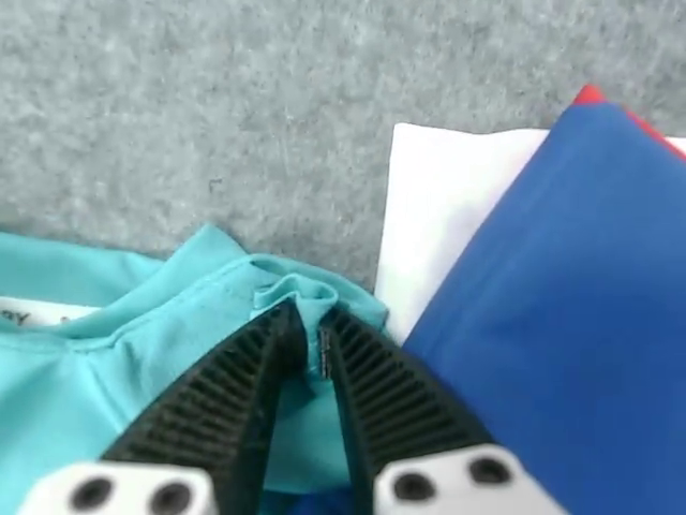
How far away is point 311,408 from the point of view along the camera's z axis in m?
0.13

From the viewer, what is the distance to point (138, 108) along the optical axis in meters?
0.12

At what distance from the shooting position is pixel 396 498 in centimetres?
7.3

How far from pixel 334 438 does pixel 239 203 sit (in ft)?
0.22

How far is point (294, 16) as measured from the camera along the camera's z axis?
0.396 feet

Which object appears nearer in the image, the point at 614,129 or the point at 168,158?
the point at 614,129

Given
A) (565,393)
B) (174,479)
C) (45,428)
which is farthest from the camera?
(45,428)

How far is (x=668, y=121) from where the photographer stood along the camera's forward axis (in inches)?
5.17

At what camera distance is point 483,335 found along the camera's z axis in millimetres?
97

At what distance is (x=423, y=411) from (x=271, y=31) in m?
0.10

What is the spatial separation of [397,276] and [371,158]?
0.03 m

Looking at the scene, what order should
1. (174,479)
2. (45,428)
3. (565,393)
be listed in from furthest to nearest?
(45,428)
(565,393)
(174,479)

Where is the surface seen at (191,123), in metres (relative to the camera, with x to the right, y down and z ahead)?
(-0.037, -0.033, 0.124)

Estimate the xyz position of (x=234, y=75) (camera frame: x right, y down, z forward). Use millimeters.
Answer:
(-26, -44, 123)

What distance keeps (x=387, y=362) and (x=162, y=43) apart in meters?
0.09

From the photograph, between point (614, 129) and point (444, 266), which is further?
point (444, 266)

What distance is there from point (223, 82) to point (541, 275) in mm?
88

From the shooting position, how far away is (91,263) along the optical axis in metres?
0.12

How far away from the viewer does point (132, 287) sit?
0.12 m

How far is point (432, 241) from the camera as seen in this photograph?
0.13m

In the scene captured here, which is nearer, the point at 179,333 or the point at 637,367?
the point at 637,367

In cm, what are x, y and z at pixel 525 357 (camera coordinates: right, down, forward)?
(3.7, 2.1, 9.6)
